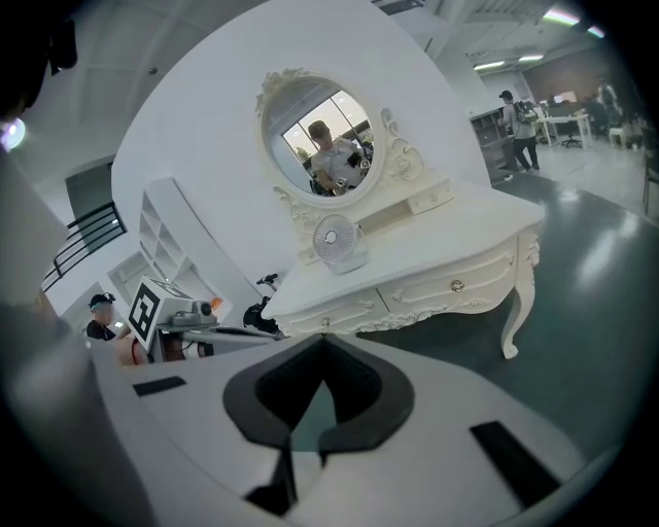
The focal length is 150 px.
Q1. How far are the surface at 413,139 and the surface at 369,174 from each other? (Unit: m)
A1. 0.233 metres

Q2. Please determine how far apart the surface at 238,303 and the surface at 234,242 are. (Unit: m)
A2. 0.462 metres

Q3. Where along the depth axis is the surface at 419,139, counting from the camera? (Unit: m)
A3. 0.471 metres

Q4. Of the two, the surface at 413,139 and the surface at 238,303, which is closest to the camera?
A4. the surface at 413,139

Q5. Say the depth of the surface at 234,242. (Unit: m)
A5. 1.038 metres

